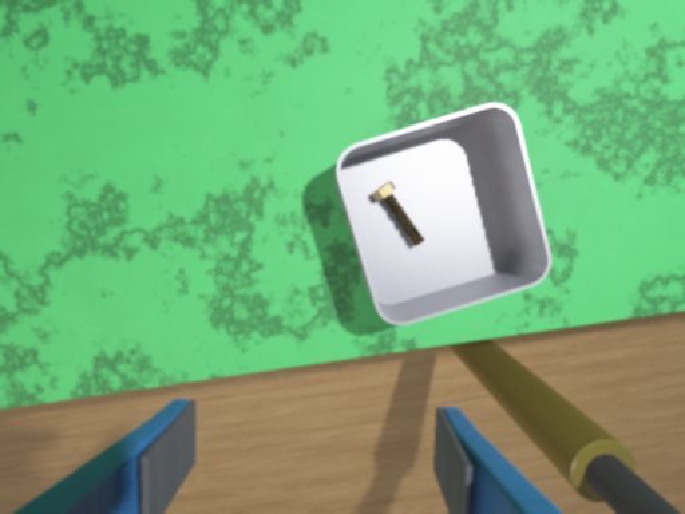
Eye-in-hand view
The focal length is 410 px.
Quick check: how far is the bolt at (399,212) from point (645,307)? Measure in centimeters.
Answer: 35 cm
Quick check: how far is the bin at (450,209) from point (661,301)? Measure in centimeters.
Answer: 31 cm
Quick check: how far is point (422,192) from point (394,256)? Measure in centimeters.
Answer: 9 cm
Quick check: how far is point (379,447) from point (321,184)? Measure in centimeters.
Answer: 126 cm
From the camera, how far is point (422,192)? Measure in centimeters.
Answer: 50 cm
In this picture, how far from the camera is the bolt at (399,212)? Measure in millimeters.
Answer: 486 mm
